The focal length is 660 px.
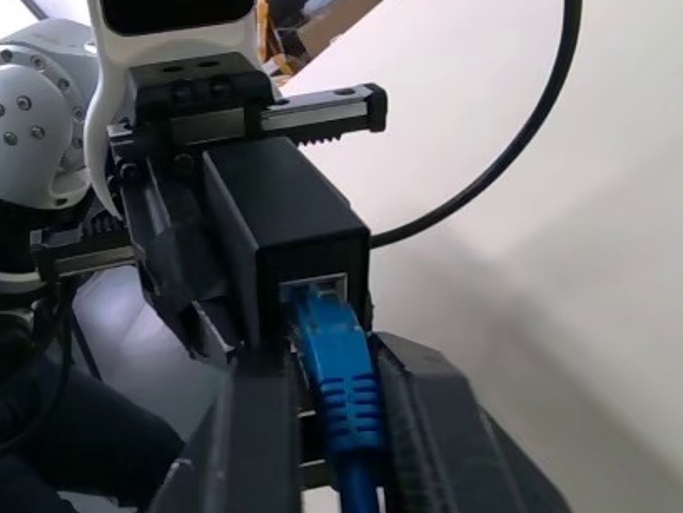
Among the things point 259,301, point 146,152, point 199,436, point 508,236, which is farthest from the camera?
point 508,236

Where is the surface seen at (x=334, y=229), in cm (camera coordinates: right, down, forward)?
(-0.1, -0.4, 10.6)

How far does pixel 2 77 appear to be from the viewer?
23.1 cm

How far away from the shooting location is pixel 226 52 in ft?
0.55

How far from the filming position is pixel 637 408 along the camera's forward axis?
216 mm

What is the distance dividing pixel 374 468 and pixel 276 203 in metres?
0.05

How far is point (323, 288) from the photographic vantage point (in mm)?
105

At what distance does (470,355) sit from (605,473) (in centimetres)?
7.6

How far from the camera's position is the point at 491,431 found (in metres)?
0.07

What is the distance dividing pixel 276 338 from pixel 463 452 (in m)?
0.04

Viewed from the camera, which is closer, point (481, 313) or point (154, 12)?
point (154, 12)

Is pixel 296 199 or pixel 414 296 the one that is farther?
pixel 414 296

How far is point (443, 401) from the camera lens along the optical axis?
0.07 metres

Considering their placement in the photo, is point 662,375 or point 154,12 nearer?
point 154,12

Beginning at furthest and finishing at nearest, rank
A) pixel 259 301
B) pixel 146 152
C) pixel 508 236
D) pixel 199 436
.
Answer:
pixel 508 236, pixel 146 152, pixel 259 301, pixel 199 436

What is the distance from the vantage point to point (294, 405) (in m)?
0.07

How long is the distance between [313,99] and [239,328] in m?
0.08

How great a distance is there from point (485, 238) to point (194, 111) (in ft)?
0.62

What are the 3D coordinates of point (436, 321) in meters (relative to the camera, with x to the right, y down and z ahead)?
(0.041, 0.029, 0.297)

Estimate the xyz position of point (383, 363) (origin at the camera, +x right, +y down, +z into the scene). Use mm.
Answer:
(5, 14, 85)

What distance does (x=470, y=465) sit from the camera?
0.07m

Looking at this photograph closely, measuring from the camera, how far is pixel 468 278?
0.30 meters
